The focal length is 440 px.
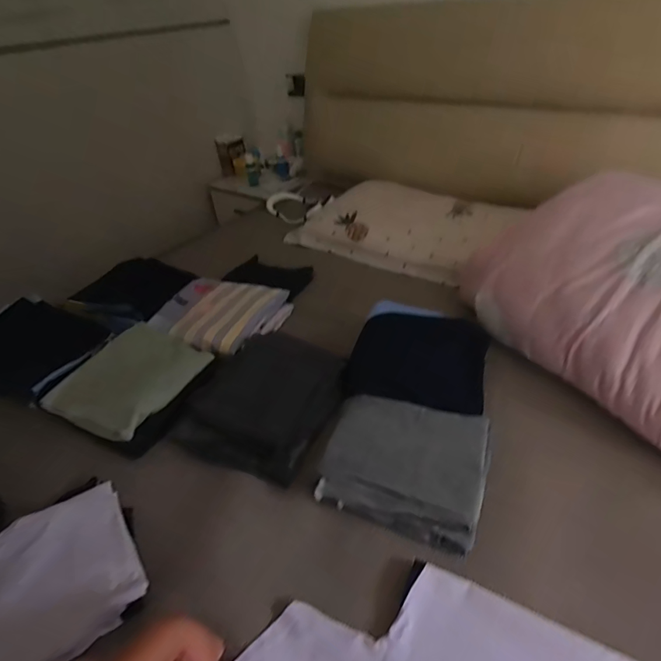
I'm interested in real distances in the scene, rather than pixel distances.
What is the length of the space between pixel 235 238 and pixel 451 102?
39.66 inches

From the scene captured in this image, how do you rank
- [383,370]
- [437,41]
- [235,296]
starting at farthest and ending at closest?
[437,41] → [235,296] → [383,370]

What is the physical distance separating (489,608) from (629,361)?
457 millimetres

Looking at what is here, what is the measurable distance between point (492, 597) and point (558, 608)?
0.359 feet

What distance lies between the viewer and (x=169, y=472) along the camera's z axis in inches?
29.88

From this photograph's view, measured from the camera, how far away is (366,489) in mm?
687

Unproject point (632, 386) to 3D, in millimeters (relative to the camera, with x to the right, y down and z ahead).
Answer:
(500, 93, 724)

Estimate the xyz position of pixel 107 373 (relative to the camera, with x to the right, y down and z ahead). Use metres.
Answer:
(-0.456, 0.087, 0.909)

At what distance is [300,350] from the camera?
870 millimetres

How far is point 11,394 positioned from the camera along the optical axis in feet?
3.519

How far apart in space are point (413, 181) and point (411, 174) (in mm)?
32

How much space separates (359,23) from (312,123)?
0.351 meters

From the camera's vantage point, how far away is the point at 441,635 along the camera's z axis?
1.786ft

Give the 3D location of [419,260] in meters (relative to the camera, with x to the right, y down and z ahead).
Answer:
(0.253, -0.200, 1.252)

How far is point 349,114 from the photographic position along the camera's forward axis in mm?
1632

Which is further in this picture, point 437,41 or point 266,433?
point 437,41

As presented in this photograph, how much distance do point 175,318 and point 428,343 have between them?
0.618 metres

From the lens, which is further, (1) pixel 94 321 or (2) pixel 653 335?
(1) pixel 94 321

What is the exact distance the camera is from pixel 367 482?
69.2 centimetres

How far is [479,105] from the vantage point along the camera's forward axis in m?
1.695

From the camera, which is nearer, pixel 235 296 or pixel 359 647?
pixel 359 647

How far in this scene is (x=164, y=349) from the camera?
97.6 cm

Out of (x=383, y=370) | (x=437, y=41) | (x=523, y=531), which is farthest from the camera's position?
(x=437, y=41)
